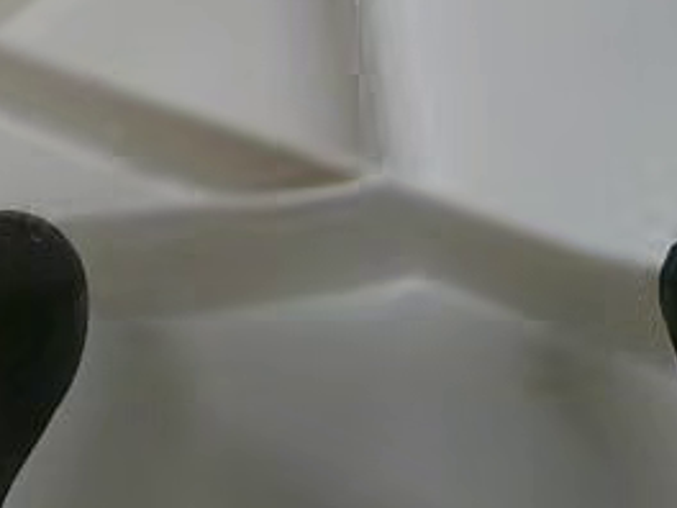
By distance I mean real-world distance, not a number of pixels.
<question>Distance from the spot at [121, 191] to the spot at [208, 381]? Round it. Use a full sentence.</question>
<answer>As the crow flies, the spot at [208, 381] to the spot at [121, 191] is 1 inch.</answer>
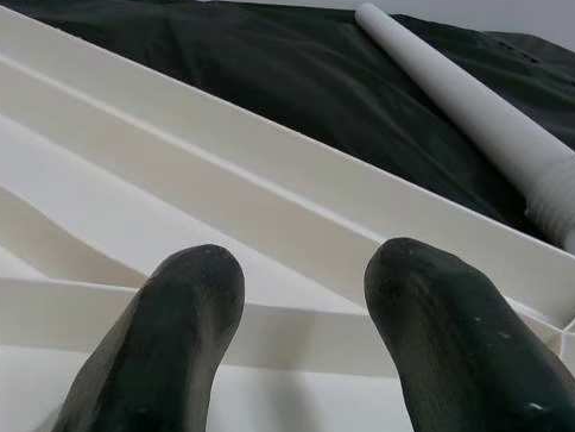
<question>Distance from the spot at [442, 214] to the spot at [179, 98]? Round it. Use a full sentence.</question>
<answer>As the crow flies, the spot at [179, 98] to the spot at [442, 214] is 6 inches.</answer>
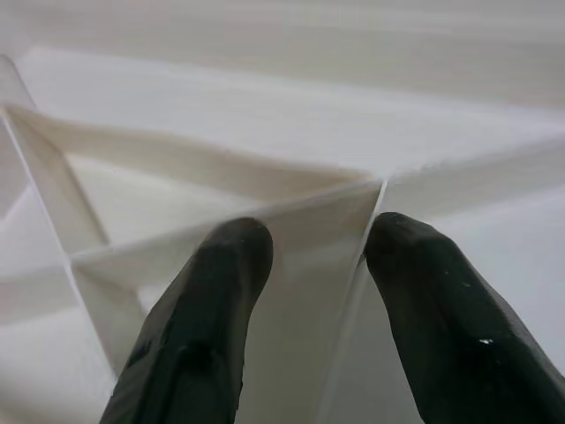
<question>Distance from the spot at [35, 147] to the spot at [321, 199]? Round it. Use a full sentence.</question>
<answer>As the crow flies, the spot at [321, 199] to the spot at [35, 147] is 5 inches.</answer>
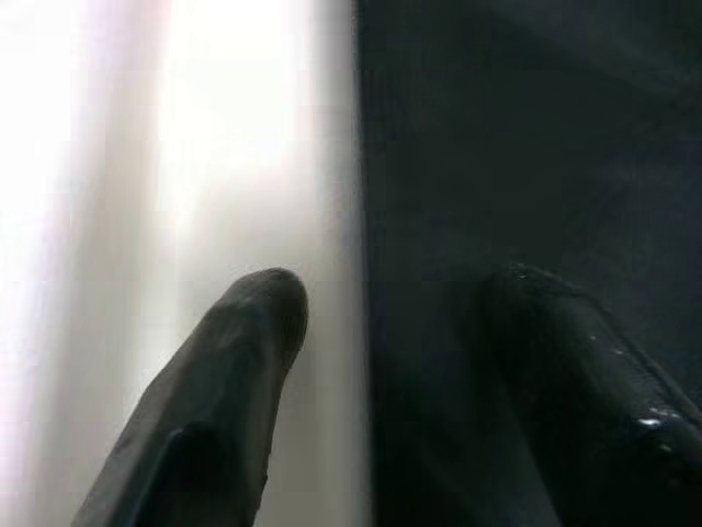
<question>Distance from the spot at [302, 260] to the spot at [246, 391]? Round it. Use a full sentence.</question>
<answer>As the crow flies, the spot at [246, 391] to the spot at [302, 260] is 2 inches.</answer>
